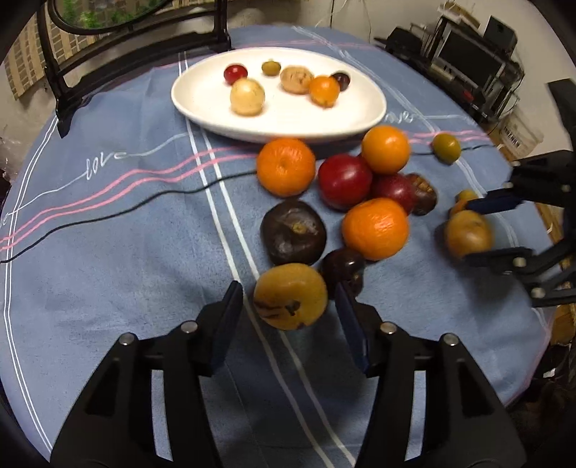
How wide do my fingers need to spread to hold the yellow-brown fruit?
Around 0.040 meters, I'd say.
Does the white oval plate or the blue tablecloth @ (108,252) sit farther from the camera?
Farther: the white oval plate
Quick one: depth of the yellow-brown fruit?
The depth is 0.108 meters.
